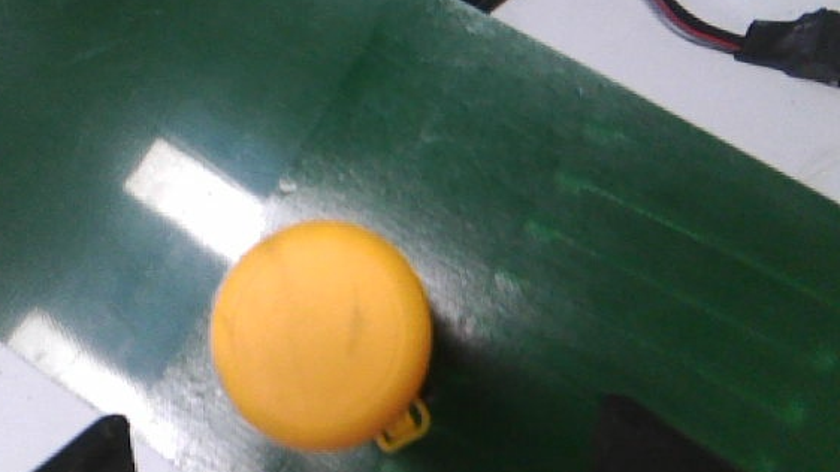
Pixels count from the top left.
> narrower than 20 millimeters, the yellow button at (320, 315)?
no
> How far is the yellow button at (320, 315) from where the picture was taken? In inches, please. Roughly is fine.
5 inches
